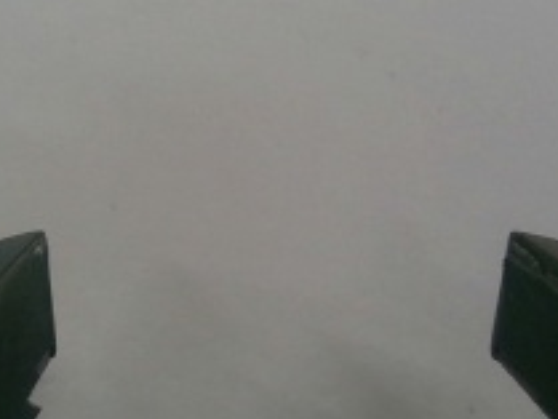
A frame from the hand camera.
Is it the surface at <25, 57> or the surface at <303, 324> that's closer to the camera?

surface at <303, 324>

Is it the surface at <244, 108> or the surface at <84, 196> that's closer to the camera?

surface at <84, 196>

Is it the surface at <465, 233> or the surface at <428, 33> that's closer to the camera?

surface at <465, 233>

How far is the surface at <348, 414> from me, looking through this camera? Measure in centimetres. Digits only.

12.6

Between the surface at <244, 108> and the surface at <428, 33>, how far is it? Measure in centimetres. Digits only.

7.0

